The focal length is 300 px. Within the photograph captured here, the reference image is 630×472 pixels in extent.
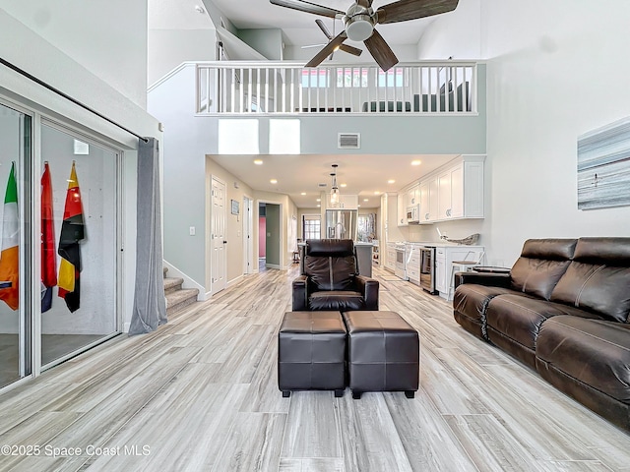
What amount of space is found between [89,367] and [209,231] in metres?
2.90

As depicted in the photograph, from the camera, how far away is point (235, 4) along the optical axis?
22.7 feet

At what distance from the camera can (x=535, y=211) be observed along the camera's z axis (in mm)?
3621

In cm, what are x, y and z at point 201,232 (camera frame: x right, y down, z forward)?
(-186, -6, 485)

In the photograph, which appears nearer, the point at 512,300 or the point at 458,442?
the point at 458,442

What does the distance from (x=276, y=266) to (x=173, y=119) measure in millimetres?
5847

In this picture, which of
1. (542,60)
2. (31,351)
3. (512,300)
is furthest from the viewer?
(542,60)

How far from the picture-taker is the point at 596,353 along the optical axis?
167cm

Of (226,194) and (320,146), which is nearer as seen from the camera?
(320,146)

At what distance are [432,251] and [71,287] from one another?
5119mm

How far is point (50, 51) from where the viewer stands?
221 centimetres

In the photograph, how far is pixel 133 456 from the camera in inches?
56.2

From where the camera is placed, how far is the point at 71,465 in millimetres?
1378

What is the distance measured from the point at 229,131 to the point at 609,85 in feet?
15.1

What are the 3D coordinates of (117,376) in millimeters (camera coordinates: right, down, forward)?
(-1504, 1069, 2256)

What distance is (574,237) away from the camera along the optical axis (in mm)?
3059

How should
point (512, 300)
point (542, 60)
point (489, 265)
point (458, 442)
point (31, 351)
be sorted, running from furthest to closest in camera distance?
point (489, 265)
point (542, 60)
point (512, 300)
point (31, 351)
point (458, 442)

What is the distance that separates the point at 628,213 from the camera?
2.53 metres

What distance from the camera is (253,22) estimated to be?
7.66 meters

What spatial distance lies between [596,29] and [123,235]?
17.2 ft

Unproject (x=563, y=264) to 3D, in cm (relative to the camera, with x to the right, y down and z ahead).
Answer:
(236, 27, 281)

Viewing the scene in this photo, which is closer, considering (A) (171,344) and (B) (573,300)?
(B) (573,300)

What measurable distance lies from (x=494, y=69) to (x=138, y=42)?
4.91 m
